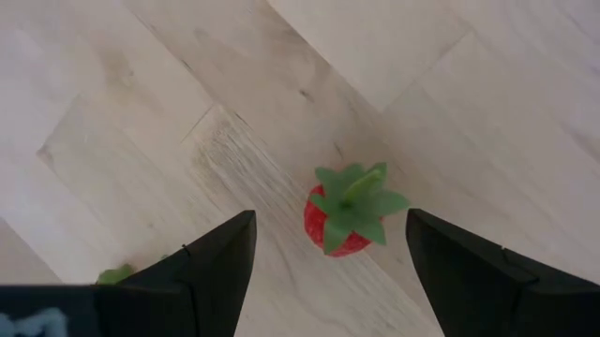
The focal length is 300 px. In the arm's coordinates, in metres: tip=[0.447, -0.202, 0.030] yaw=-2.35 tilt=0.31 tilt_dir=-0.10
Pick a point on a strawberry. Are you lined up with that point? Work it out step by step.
Strawberry: pixel (340, 223)
Going straight down, the gripper lands at: (332, 217)
Gap right in the image ≈ 0.004 m
Gap up in the image ≈ -0.002 m
Image right, in the arm's axes = (cos(yaw), sin(yaw)) = (cos(-2.35), sin(-2.35)) = (-0.703, -0.711)
Image up, in the arm's axes = (-sin(yaw), cos(yaw)) = (0.711, -0.703)
Move = gap right × image right + gap up × image up = 0.004 × (-0.703, -0.711) + (-0.002) × (0.711, -0.703) = (-0.004, -0.001) m
Target = tip + move = (0.447, -0.202) + (-0.004, -0.001) = (0.443, -0.203) m
Length of the move = √((-0.004)² + (-0.001)²) = 0.004 m
Lined up (within 0.02 m)? 0.004 < 0.02, so yes
